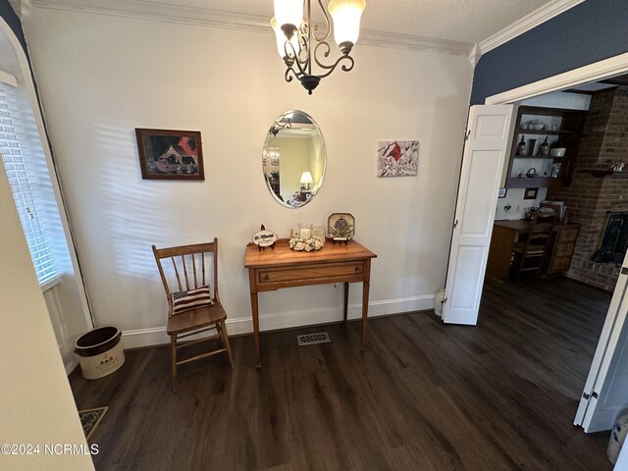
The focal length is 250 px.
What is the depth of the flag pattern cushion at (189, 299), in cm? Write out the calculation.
Edge pixels: (172, 303), (211, 295)
Actual span: about 32.4 cm
Span in pixels = sqrt((211 - 172)^2 + (303 - 295)^2) = 40 px
Depth = focal length * actual span / span in pixels = 250 * 32.4 / 40 = 202.5 cm
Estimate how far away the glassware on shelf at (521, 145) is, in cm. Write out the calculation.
Edge pixels: (523, 135), (519, 156)
Actual span: about 31.6 cm
Span in pixels = sqrt((523 - 519)^2 + (156 - 135)^2) = 21 px
Depth = focal length * actual span / span in pixels = 250 * 31.6 / 21 = 376.2 cm
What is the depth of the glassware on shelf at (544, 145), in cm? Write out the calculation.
Edge pixels: (546, 136), (542, 156)
Actual span: about 31.4 cm
Span in pixels = sqrt((546 - 542)^2 + (156 - 136)^2) = 20 px
Depth = focal length * actual span / span in pixels = 250 * 31.4 / 20 = 392.5 cm
